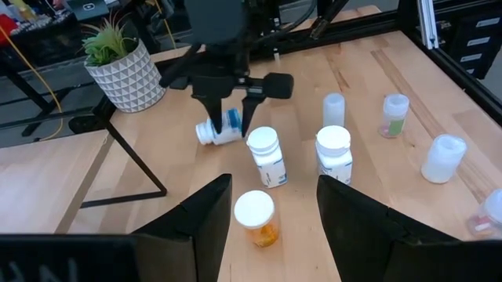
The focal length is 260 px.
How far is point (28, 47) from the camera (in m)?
2.050
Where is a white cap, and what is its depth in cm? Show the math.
Location: (253, 208)
Edges: (254, 190), (254, 228)
Size in pixels = 228 - 190 = 38 px
Actual size ~ 4.4 cm
Distance = focal length * actual size / size in pixels = 260 * 4.4 / 38 = 30.1 cm
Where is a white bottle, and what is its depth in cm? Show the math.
Location: (262, 142)
Edges: (255, 161), (281, 152)
Size in pixels = sqrt((281 - 255)**2 + (161 - 152)**2) = 28 px
Actual size ~ 3.6 cm
Distance = focal length * actual size / size in pixels = 260 * 3.6 / 28 = 33.4 cm
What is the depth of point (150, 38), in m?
2.387
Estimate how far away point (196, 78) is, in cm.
32.0
